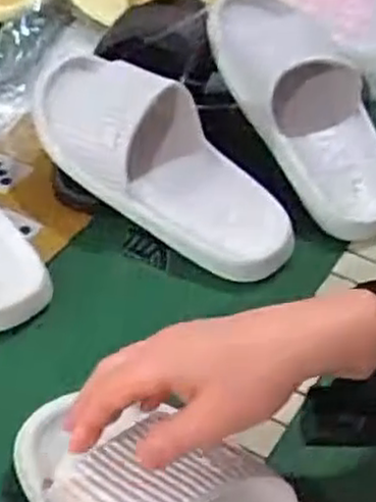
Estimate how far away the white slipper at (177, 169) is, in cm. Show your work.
Opposite edges: (41, 75), (293, 245)
Actual size parallel to the image plane ~ 25.5 cm
Size in pixels = sqrt((293 - 41)**2 + (245 - 75)**2) = 304 px
Focal length ~ 760 px
Distance from the camera = focal length * actual size / size in pixels = 760 * 25.5 / 304 = 63.8 cm
